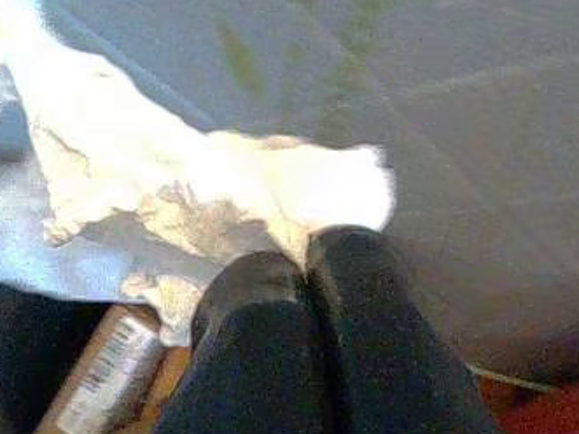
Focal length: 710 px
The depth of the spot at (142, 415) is 543 mm.
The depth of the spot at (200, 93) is 321 mm.
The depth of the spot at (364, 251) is 86 mm.
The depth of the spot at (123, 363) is 530 mm.
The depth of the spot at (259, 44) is 270 mm.
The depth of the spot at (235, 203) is 108 mm.
